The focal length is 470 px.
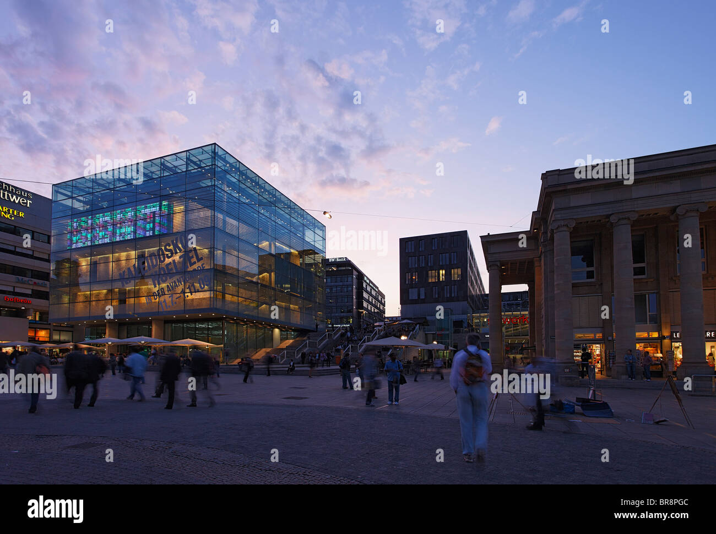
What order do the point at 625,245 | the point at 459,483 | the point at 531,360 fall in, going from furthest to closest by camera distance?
1. the point at 625,245
2. the point at 531,360
3. the point at 459,483

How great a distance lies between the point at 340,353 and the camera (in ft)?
160

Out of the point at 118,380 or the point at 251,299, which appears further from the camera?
the point at 251,299

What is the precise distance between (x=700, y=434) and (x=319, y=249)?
61.7 meters

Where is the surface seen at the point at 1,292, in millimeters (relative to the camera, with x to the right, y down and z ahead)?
(-47542, 3420, 63312)

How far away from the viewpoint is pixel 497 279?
3806cm

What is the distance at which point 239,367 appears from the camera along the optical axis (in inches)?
1585

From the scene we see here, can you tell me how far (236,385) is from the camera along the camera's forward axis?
25.2 metres

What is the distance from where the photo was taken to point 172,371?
46.0ft

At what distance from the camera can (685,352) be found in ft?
75.9

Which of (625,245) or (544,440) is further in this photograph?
(625,245)

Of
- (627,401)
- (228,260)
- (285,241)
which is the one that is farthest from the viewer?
(285,241)

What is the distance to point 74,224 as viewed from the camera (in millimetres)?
54125

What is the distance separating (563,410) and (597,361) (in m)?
20.6

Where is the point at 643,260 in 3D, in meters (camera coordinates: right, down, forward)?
(17.60, -0.42, 29.22)

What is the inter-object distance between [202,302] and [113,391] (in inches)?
1027

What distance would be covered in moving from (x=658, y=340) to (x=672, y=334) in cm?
79

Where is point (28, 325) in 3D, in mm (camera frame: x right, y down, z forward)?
(-46446, 8265, 66812)

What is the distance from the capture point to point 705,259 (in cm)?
2780

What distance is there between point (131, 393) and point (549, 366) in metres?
13.5

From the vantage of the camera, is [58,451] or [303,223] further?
[303,223]

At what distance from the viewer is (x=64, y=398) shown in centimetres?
1723
